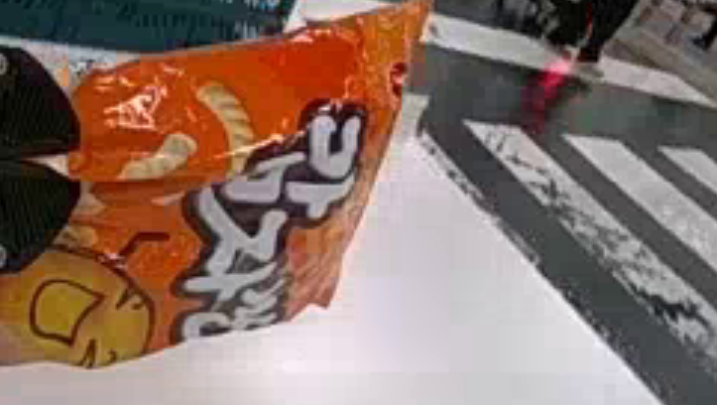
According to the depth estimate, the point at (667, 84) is 19.1 feet from the camera.
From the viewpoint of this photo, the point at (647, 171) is 11.8 feet away.
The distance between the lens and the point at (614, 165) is 11.3 feet.
